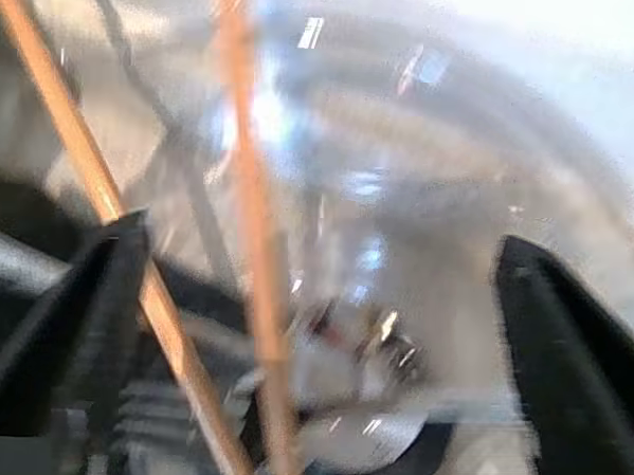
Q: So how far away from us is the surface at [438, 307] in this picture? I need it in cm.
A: About 23.5 centimetres from the camera.
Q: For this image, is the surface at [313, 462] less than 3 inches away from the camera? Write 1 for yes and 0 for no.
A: 0
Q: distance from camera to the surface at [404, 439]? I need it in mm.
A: About 211 millimetres from the camera.
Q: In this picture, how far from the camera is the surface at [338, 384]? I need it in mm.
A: Its depth is about 218 millimetres.
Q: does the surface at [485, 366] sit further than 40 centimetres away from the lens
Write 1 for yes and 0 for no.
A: 0
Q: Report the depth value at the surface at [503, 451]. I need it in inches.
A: About 8.3 inches.
